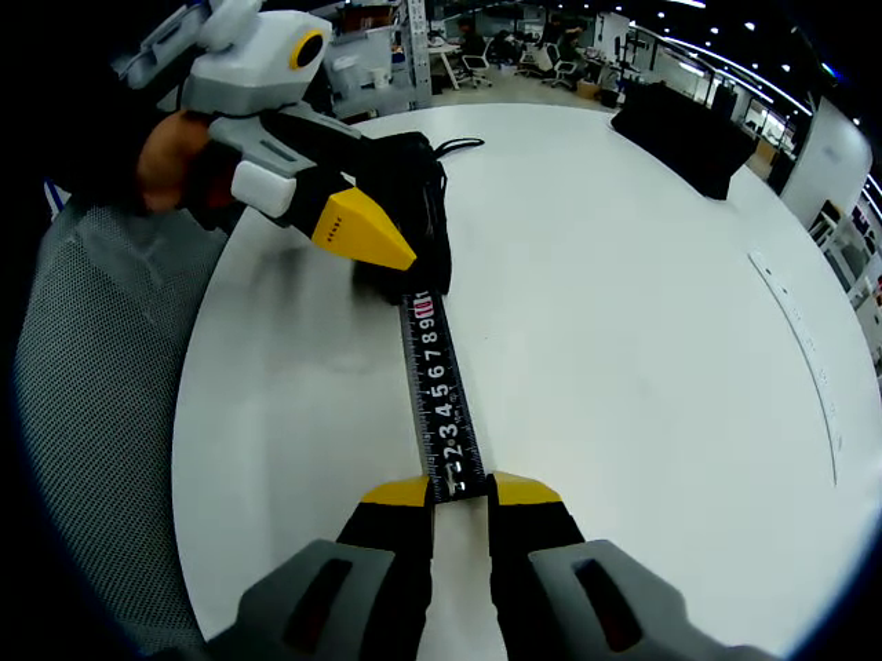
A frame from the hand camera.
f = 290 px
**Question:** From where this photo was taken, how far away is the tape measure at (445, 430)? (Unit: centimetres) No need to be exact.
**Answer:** Approximately 12 centimetres

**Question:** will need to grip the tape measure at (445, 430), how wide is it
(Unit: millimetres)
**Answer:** Approximately 24 millimetres

